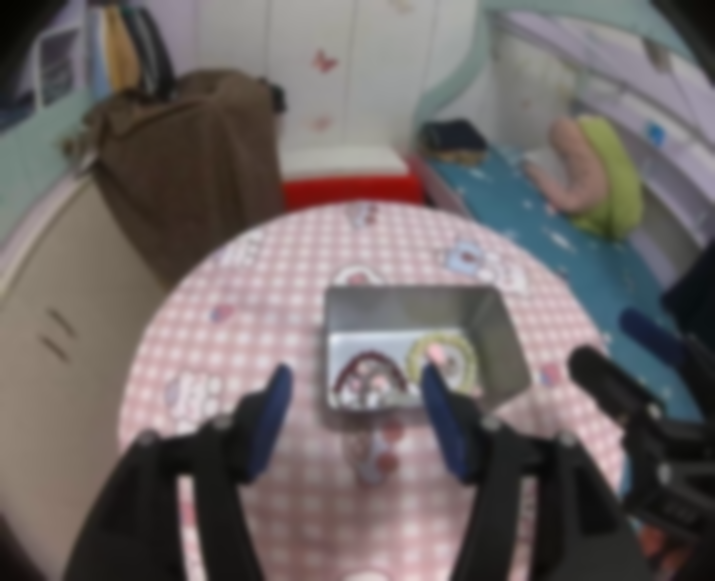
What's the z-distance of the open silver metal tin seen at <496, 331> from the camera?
215 mm
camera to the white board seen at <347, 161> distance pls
1233 mm
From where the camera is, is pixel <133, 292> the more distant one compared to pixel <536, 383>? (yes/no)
yes
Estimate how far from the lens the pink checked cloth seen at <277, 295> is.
286 mm
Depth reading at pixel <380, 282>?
305 mm
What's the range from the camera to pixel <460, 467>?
64 mm
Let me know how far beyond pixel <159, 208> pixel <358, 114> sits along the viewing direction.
580 mm
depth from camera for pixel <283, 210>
1120 mm
